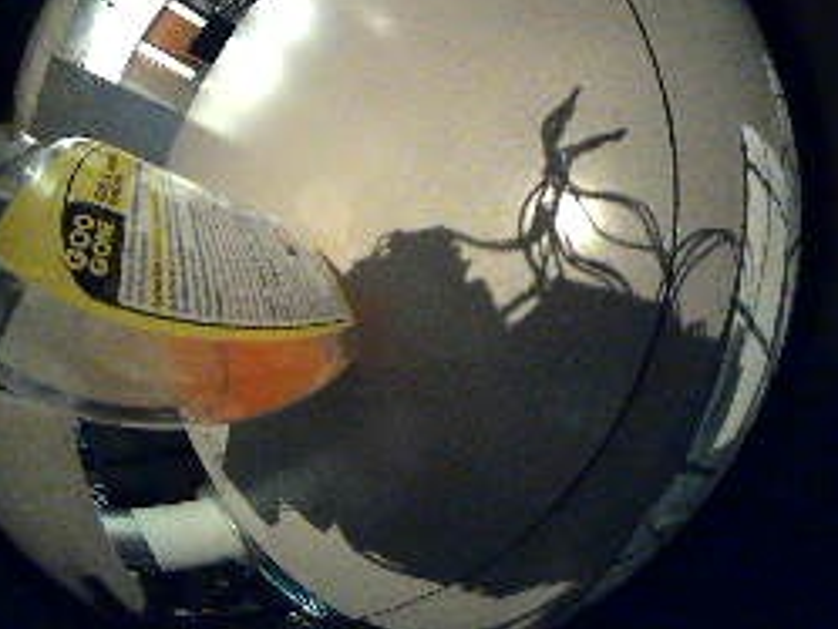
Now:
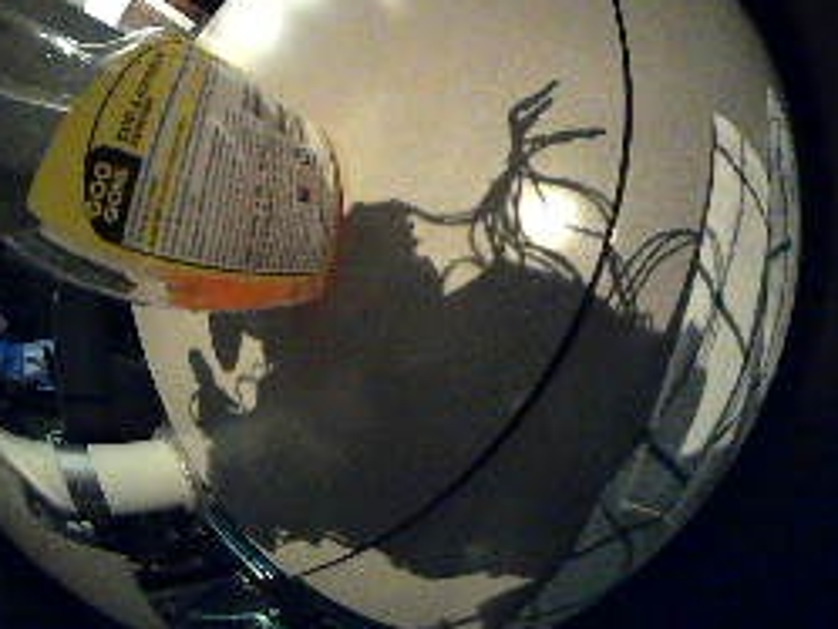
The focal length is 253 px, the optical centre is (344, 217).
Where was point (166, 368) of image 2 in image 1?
[199, 427]
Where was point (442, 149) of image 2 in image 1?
[473, 175]
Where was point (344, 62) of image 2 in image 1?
[353, 96]
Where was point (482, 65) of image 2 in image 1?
[497, 81]
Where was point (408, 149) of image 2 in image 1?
[437, 179]
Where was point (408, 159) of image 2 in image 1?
[439, 190]
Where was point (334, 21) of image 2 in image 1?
[334, 56]
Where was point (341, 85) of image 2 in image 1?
[353, 121]
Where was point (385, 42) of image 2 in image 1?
[391, 70]
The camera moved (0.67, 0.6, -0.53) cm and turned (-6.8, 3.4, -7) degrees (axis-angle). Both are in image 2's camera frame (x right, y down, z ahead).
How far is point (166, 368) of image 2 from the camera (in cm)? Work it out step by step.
Match in image 1: (199, 427)
Lens distortion: too large to triangulate
Depth ≈ 16.3 cm
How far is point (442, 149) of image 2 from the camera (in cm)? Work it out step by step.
Match in image 1: (473, 175)
Lens distortion: too large to triangulate
Depth ≈ 9.4 cm
